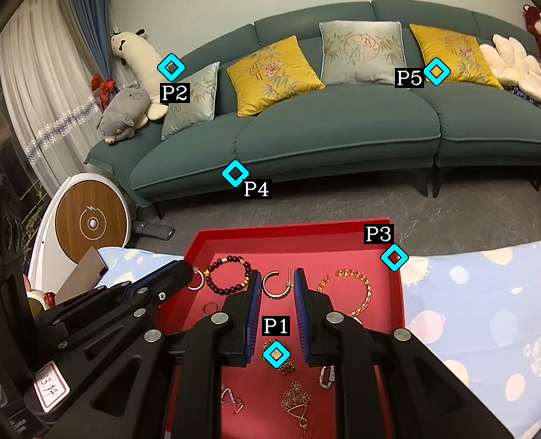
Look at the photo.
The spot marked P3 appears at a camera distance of 17.6 cm.
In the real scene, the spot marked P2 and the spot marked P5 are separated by 166.2 cm, point to point.
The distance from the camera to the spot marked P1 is 17.5 cm.
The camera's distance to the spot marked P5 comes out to 60.3 cm.
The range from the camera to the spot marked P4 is 82.1 cm.
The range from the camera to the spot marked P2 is 123.9 cm.
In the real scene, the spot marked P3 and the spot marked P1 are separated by 13.7 cm, point to point.
